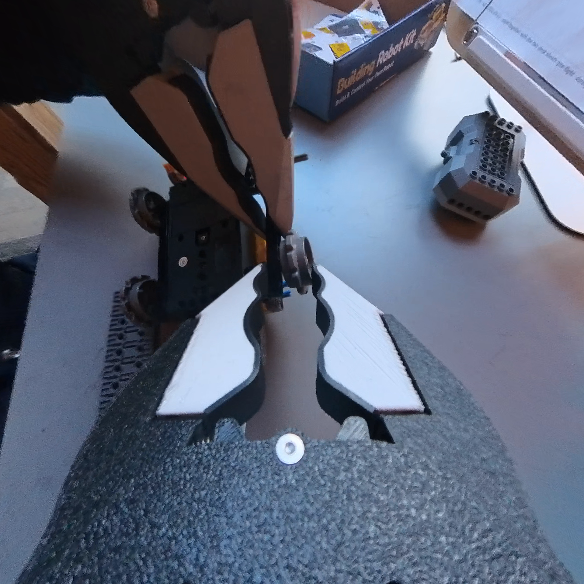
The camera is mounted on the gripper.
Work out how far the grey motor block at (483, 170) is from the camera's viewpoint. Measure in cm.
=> I'd say 20.3 cm.
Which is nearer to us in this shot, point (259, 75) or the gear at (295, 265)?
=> Point (259, 75), it seems.
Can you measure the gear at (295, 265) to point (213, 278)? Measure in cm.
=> approx 5.7 cm
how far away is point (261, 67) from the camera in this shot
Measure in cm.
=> It's about 10.0 cm away.
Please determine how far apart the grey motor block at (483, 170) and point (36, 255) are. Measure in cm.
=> Estimated: 54.5 cm.
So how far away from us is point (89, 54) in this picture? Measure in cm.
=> Maybe 10.4 cm.
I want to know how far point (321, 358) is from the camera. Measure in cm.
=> Looks like 7.7 cm.
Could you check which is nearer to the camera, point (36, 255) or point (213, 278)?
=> It's point (213, 278).
